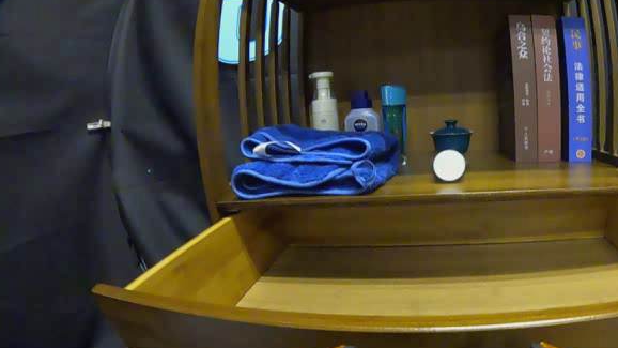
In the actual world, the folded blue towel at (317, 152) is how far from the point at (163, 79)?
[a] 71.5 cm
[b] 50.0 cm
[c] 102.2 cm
c
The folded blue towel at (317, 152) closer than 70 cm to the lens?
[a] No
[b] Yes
b
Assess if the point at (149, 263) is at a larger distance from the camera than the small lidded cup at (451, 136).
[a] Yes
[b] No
a
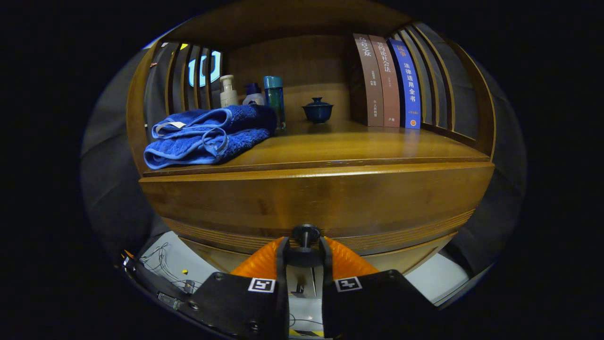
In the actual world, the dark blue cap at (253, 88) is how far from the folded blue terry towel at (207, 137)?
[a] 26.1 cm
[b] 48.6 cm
a
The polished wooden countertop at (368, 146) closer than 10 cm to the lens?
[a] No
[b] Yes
a
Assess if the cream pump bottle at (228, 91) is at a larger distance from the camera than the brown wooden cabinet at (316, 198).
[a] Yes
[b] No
a
